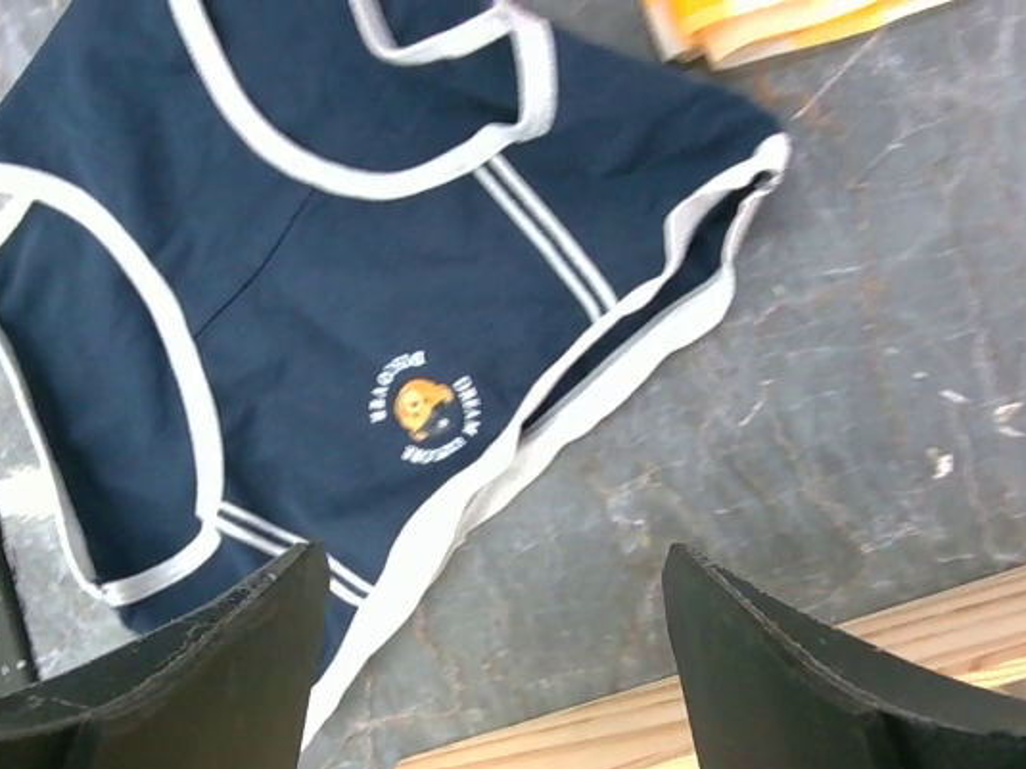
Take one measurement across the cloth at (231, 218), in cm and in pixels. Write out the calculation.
True size ≈ 21.7 cm
Edge pixels: (24, 74), (561, 447)
Size in pixels = √((561 - 24)² + (447 - 74)²) = 654 px
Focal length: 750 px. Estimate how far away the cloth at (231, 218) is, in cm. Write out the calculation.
Depth = focal length × true size / size in pixels = 750 × 21.7 / 654 = 24.9 cm
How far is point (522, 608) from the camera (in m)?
0.276
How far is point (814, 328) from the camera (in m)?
0.241
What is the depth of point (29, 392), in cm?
27.5
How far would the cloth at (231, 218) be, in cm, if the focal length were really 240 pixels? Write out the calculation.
Depth = focal length × true size / size in pixels = 240 × 21.7 / 654 = 8.0 cm
